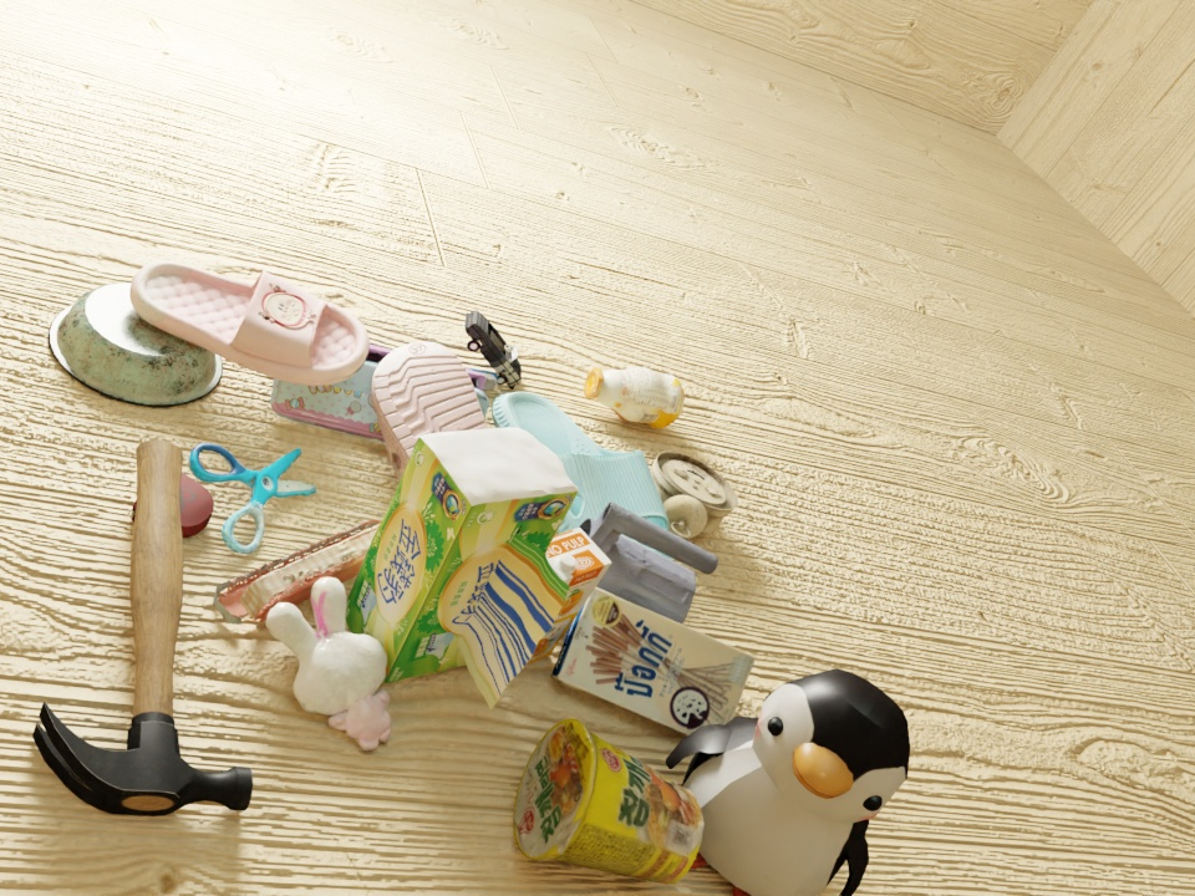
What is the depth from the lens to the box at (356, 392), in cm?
111.3
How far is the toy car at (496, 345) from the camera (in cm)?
123.2
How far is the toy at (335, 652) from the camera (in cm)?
82.7
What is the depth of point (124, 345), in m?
1.019
